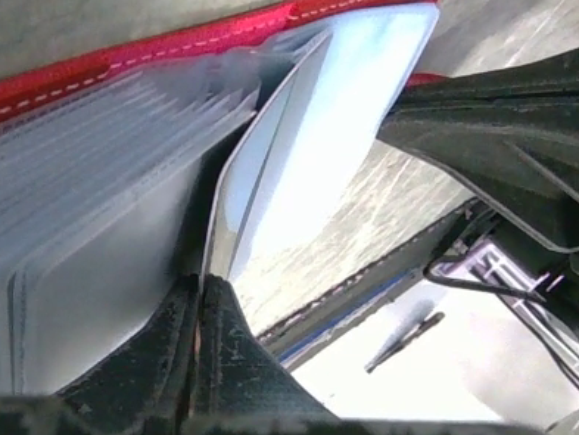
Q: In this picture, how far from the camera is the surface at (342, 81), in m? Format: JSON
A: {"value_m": 0.16}
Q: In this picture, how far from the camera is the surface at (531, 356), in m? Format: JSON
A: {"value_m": 1.07}
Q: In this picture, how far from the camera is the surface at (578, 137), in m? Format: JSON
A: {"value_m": 0.17}
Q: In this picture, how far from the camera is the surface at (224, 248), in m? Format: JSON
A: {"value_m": 0.15}
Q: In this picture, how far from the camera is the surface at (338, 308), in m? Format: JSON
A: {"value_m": 0.42}
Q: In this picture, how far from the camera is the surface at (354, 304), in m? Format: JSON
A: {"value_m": 0.44}
